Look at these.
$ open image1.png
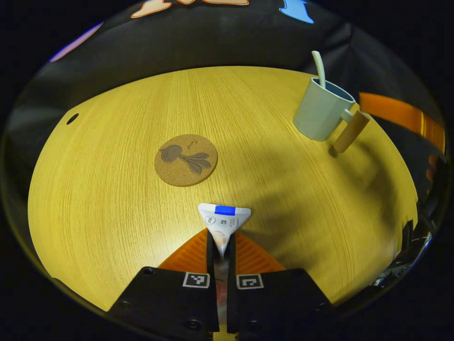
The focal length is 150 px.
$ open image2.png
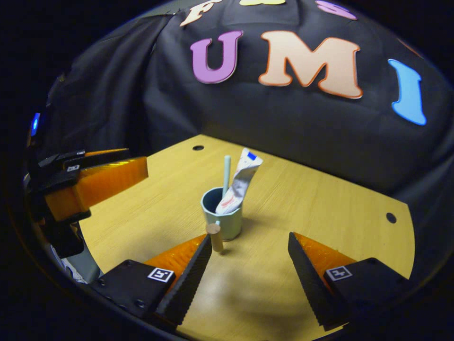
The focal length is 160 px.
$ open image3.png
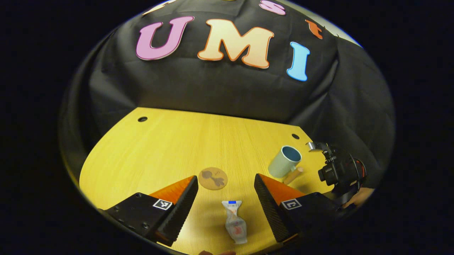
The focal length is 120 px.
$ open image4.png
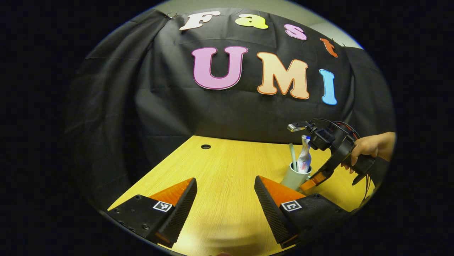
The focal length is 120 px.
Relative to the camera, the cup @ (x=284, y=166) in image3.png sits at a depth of 27.0 centimetres.
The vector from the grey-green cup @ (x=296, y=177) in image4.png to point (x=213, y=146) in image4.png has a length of 43.5 centimetres.
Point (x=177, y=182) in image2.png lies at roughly 47.1 centimetres from the camera.
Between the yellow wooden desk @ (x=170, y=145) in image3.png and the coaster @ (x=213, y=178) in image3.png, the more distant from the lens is the yellow wooden desk.
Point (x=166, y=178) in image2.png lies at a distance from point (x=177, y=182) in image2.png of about 5.7 centimetres.
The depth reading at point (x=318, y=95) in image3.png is 58.3 centimetres.
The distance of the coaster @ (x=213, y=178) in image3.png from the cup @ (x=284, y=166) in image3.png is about 20.0 centimetres.
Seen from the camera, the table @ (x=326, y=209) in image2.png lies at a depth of 31.9 centimetres.
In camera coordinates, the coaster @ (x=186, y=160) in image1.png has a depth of 18.6 centimetres.
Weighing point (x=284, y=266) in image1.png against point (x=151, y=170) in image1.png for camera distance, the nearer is point (x=284, y=266) in image1.png.
